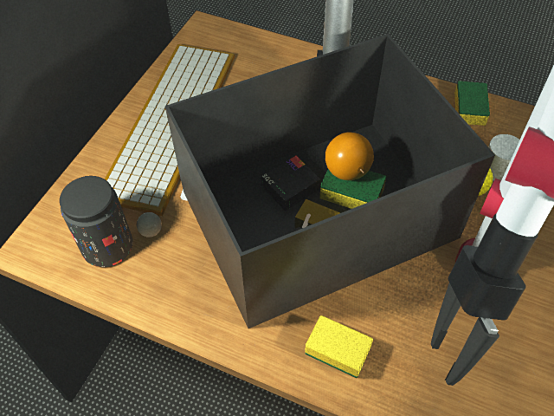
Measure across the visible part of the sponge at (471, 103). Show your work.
True size ≈ 6.4 cm
Edges: (455, 103), (488, 103)
Size in pixels = 488 − 455 = 33 px
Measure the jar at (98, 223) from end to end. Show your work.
True size ≈ 16.0 cm
Edges: (76, 178), (118, 262)
Size in pixels = √((118 − 76)² + (262 − 178)²) = 94 px
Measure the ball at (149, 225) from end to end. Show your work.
True size ≈ 4.1 cm
Edges: (149, 212), (149, 237)
Size in pixels = 237 − 212 = 25 px
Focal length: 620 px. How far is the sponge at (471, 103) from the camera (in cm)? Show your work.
Distance = focal length × true size ÷ size in pixels = 620 × 6.4 ÷ 33 = 120.2 cm
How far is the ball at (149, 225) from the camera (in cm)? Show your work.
Distance = focal length × true size ÷ size in pixels = 620 × 4.1 ÷ 25 = 101.7 cm
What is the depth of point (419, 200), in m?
0.904
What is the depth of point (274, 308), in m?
0.969
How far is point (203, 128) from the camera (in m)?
1.032
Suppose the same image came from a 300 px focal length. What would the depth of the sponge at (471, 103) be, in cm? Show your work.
Distance = focal length × true size ÷ size in pixels = 300 × 6.4 ÷ 33 = 58.2 cm
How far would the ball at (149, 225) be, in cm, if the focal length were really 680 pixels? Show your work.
Distance = focal length × true size ÷ size in pixels = 680 × 4.1 ÷ 25 = 111.5 cm
